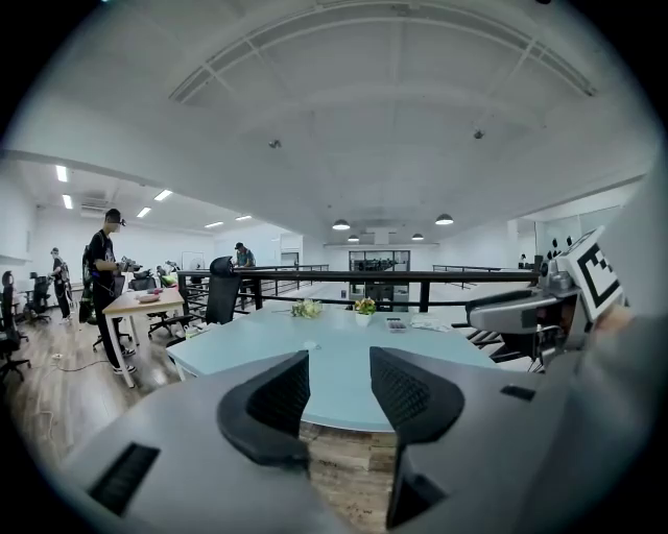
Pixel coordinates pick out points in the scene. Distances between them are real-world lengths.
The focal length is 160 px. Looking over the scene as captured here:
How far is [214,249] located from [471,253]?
8902 mm

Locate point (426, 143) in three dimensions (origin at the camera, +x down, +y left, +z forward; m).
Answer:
(-2.451, -1.714, 2.306)

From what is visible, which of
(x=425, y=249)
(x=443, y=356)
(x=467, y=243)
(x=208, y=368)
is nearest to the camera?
(x=208, y=368)

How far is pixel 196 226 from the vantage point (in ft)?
15.16

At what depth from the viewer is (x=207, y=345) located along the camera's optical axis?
0.49m

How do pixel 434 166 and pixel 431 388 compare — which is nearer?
pixel 431 388

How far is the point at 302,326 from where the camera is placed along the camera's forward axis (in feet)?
2.52

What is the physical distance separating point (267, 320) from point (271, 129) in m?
2.80

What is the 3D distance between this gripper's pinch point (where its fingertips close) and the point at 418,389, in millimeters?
63

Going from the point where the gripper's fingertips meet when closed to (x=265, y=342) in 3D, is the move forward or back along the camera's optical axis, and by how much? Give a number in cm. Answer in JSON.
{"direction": "forward", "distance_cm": 47.7}

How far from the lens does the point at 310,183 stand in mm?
3714

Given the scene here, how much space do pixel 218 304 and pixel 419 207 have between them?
5561 mm

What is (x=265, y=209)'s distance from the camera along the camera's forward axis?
10.881ft

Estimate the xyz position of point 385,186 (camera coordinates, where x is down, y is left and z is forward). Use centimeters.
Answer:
(-231.4, -132.6, 392.3)

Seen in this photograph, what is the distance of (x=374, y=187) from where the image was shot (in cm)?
401.2

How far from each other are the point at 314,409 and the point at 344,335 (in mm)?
407

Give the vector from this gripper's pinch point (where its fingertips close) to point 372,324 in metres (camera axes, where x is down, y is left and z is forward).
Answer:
(0.235, -0.176, 0.689)

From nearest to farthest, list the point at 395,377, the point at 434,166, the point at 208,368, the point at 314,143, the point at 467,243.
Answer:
1. the point at 395,377
2. the point at 208,368
3. the point at 314,143
4. the point at 434,166
5. the point at 467,243

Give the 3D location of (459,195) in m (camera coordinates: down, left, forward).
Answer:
(-2.032, -3.313, 3.401)

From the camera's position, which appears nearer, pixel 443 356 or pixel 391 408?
pixel 391 408

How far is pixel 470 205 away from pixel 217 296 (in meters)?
5.81

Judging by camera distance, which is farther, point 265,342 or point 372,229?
point 372,229

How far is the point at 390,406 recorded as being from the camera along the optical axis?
2.64 inches

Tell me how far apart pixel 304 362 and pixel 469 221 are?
6.48 m

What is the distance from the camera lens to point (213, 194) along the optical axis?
2.10 meters

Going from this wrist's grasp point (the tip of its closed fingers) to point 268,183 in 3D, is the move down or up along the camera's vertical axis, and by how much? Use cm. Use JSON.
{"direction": "up", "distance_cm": 190.3}

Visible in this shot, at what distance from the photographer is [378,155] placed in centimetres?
285.5
